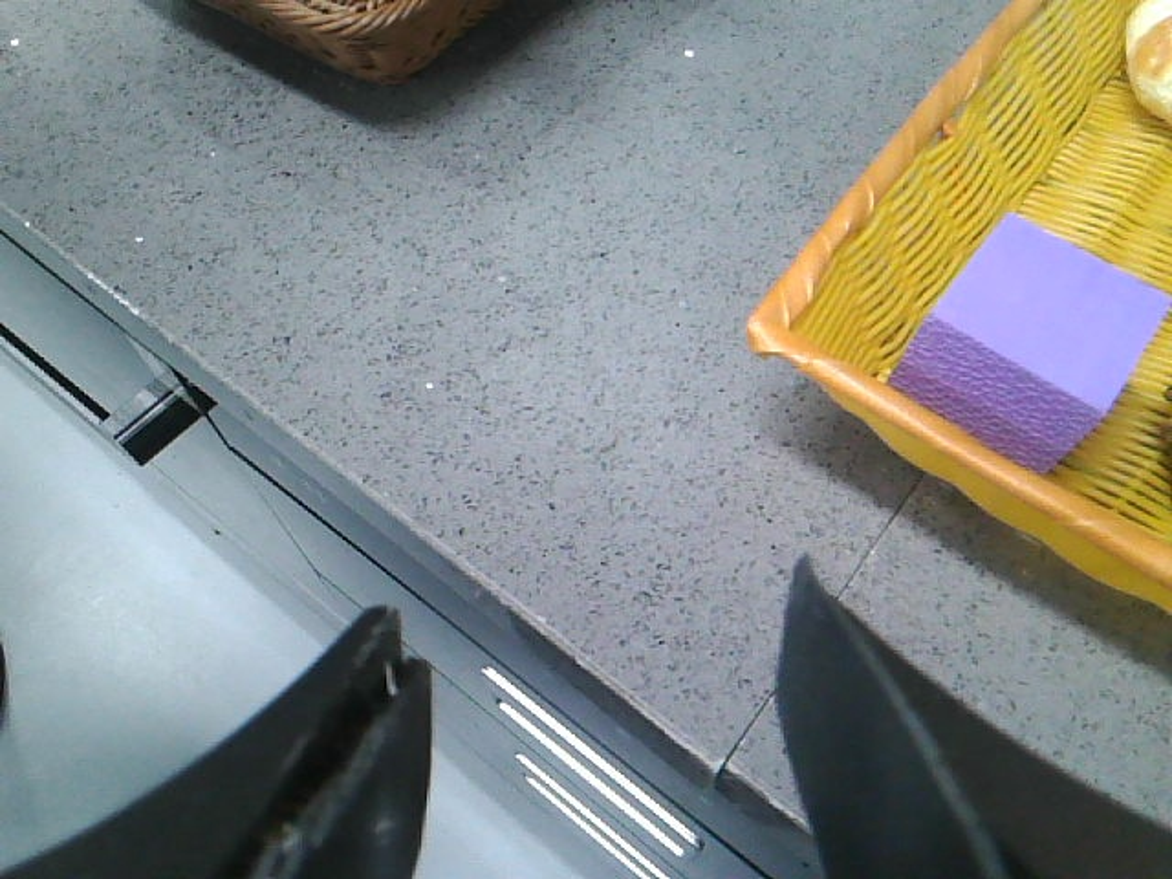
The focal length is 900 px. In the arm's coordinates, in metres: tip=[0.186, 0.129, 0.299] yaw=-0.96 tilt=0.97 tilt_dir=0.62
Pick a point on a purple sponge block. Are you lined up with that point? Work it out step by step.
Purple sponge block: at (1022, 356)
Spot straight below the gripper: below the image
Offset right in the image: about 0.130 m
Offset up in the image: about 0.135 m
Image right, in the arm's axes = (cos(yaw), sin(yaw)) = (cos(-0.96), sin(-0.96)) = (0.574, -0.819)
Image up, in the arm's axes = (-sin(yaw), cos(yaw)) = (0.819, 0.574)
Move = offset right * image right + offset up * image up = 0.130 * (0.574, -0.819) + 0.135 * (0.819, 0.574) = (0.185, -0.029) m
New position = tip + move = (0.186, 0.129) + (0.185, -0.029) = (0.371, 0.100) m
Length of the move = sqrt(0.185^2 + (-0.029)^2) = 0.187 m
Lined up (within 0.02 m)? 0.187 >= 0.02, so no
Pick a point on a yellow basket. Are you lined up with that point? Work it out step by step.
Yellow basket: at (1035, 129)
Spot straight below the gripper: below the image
Offset right in the image: about 0.195 m
Offset up in the image: about 0.294 m
Image right, in the arm's axes = (cos(yaw), sin(yaw)) = (cos(-0.96), sin(-0.96)) = (0.574, -0.819)
Image up, in the arm's axes = (-sin(yaw), cos(yaw)) = (0.819, 0.574)
Move = offset right * image right + offset up * image up = 0.195 * (0.574, -0.819) + 0.294 * (0.819, 0.574) = (0.353, 0.009) m
New position = tip + move = (0.186, 0.129) + (0.353, 0.009) = (0.539, 0.138) m
Length of the move = sqrt(0.353^2 + 0.009^2) = 0.353 m
Lined up (within 0.02 m)? 0.353 >= 0.02, so no
